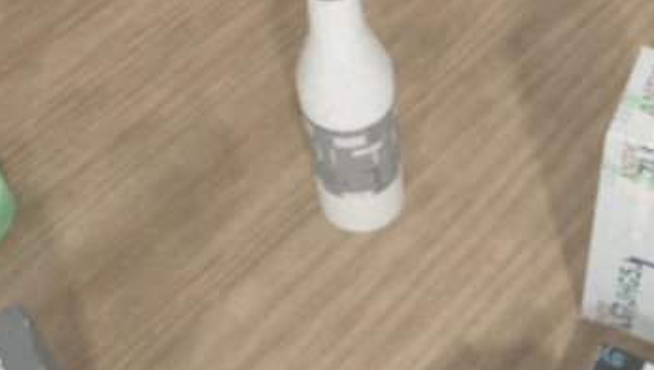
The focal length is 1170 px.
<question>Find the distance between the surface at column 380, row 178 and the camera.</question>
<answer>Roughly 30.5 inches.</answer>
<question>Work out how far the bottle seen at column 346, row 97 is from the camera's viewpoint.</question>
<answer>Roughly 27.7 inches.</answer>
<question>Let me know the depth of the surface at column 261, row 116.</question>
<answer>Roughly 35.0 inches.</answer>
